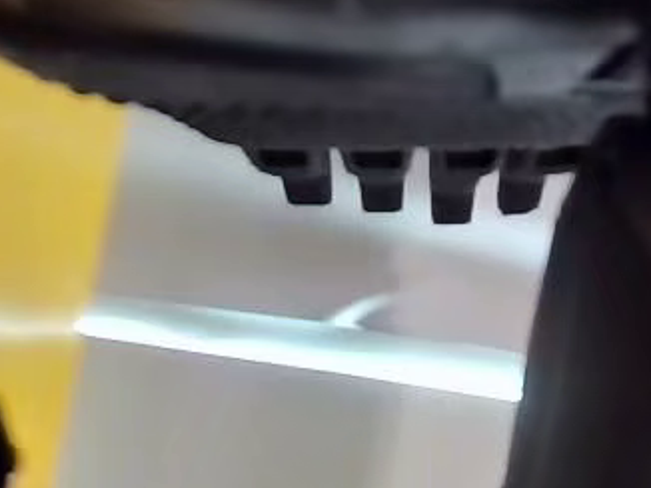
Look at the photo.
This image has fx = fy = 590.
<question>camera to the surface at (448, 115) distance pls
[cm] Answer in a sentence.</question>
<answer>In this image, the depth of the surface at (448, 115) is roughly 6 cm.</answer>
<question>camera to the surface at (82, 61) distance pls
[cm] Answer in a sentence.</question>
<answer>In this image, the depth of the surface at (82, 61) is roughly 6 cm.</answer>
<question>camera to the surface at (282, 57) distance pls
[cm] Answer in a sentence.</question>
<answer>In this image, the depth of the surface at (282, 57) is roughly 6 cm.</answer>
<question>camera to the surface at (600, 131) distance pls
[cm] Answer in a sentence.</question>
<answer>In this image, the depth of the surface at (600, 131) is roughly 6 cm.</answer>
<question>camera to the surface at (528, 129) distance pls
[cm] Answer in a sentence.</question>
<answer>In this image, the depth of the surface at (528, 129) is roughly 7 cm.</answer>
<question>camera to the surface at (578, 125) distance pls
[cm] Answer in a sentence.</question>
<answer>In this image, the depth of the surface at (578, 125) is roughly 6 cm.</answer>
